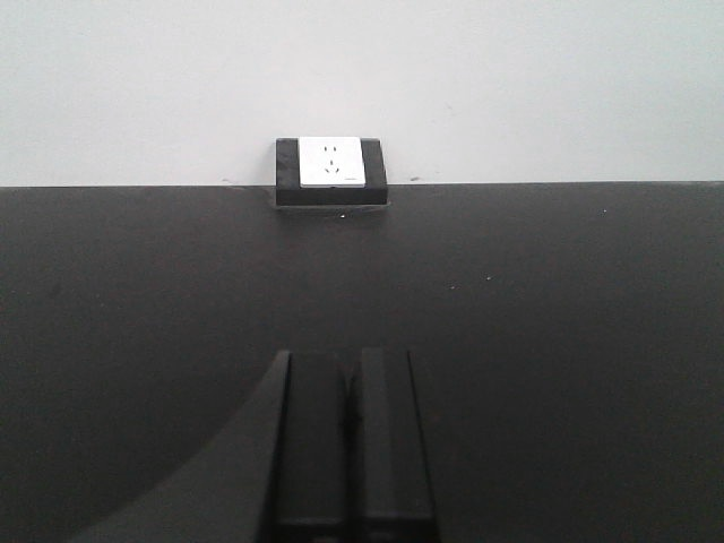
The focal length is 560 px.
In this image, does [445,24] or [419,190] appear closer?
[445,24]

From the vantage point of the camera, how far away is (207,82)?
2.428 ft

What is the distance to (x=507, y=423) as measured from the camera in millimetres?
367

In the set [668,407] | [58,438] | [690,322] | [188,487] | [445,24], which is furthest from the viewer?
[445,24]

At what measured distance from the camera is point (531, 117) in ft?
2.68

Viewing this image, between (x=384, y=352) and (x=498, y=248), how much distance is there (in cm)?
54.2

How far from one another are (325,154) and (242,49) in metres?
0.17

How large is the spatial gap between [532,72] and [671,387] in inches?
20.20

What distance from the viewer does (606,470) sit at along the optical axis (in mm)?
335

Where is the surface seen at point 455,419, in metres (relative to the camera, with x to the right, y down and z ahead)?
(0.070, 0.114, 0.372)

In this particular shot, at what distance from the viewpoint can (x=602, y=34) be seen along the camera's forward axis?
0.78 m

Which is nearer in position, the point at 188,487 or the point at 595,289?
the point at 188,487

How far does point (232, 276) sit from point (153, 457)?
0.764 feet

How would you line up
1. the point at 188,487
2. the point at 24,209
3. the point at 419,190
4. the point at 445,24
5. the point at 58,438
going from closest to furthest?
the point at 188,487 → the point at 58,438 → the point at 24,209 → the point at 445,24 → the point at 419,190

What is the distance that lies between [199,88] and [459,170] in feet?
1.27

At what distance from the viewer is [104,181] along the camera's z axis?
0.78 m

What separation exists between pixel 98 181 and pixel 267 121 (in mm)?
247

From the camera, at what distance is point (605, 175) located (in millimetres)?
873

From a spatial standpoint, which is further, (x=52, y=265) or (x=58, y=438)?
(x=52, y=265)

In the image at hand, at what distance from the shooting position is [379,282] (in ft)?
1.79

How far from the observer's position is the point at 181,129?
76.2 cm

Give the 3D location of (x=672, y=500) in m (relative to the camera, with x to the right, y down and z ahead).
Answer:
(0.181, 0.142, 0.316)

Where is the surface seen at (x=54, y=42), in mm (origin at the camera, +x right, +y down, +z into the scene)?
(-364, -253, 696)
